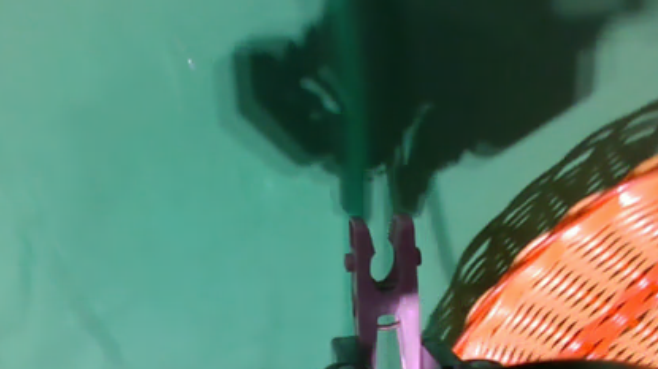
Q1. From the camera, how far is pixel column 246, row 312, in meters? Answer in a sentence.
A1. Relative to the camera, pixel column 246, row 312 sits at a depth of 0.321 m.

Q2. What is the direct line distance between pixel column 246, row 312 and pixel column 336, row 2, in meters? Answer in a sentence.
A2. Pixel column 246, row 312 and pixel column 336, row 2 sit about 0.141 m from each other.

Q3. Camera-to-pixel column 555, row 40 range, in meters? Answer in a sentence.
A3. The picture puts pixel column 555, row 40 at a depth of 0.292 m.

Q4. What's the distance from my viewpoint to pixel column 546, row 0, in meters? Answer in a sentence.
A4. Seen from the camera, pixel column 546, row 0 lies at a depth of 0.286 m.

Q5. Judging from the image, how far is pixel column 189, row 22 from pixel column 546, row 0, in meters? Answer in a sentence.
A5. The distance from pixel column 189, row 22 to pixel column 546, row 0 is 0.137 m.

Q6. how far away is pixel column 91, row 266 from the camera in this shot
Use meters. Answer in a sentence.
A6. Pixel column 91, row 266 appears at a camera distance of 0.306 m.

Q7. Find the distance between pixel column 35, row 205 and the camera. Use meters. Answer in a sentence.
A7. From where the picture was taken, pixel column 35, row 205 is about 0.294 m away.

